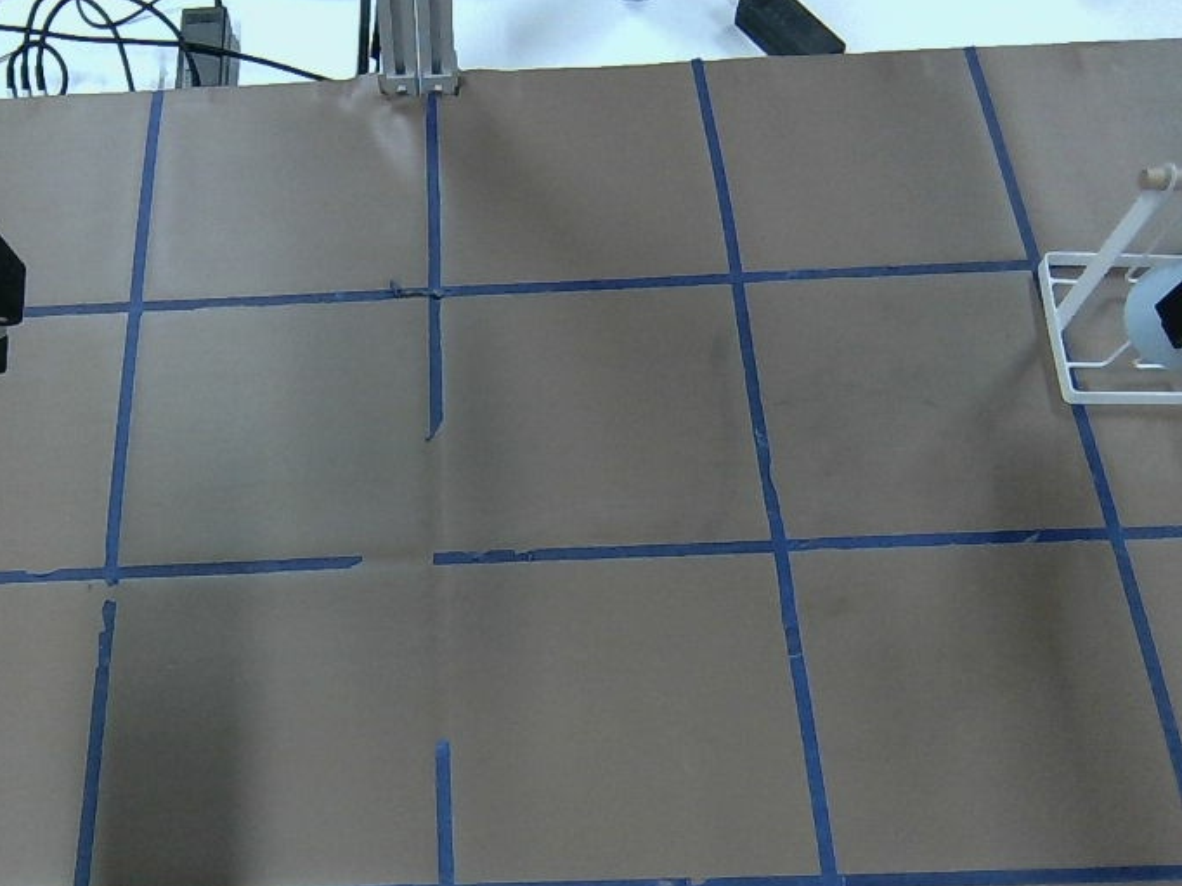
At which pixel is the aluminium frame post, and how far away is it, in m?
(416, 2), 0.977 m
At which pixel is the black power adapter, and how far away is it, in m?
(770, 16), 1.164 m
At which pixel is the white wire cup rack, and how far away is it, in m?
(1162, 182), 0.778 m
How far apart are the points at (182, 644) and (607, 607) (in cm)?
30.4
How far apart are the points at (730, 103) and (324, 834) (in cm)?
71.1
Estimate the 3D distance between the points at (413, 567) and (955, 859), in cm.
40.9
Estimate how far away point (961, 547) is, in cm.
86.2
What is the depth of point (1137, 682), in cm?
82.1
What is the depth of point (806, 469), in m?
0.898
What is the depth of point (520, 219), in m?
1.007
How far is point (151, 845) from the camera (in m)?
0.808
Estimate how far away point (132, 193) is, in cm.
104.2
